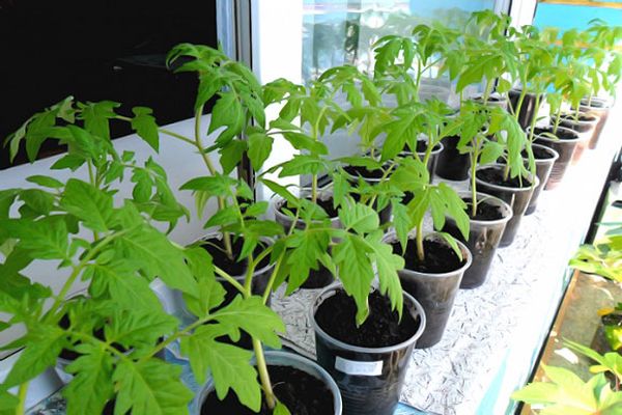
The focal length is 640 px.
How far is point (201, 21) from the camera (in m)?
0.699
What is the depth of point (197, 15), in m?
0.695
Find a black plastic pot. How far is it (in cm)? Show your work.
Position in the image: (433, 292)
Endpoints: (432, 233), (433, 344)
Size in the image = sqrt((433 - 432)**2 + (344 - 233)**2) = 111 px
Actual size ~ 11.2 cm
Distance from the camera = focal length * actual size / size in the image = 640 * 11.2 / 111 = 64.6 cm
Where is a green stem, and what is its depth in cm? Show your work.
Position in the image: (211, 172)
Endpoints: (197, 108), (231, 259)
Size in the image = sqrt((231 - 197)**2 + (259 - 108)**2) = 155 px
Actual size ~ 14.6 cm
Distance from the camera = focal length * actual size / size in the image = 640 * 14.6 / 155 = 60.3 cm
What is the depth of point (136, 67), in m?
0.656
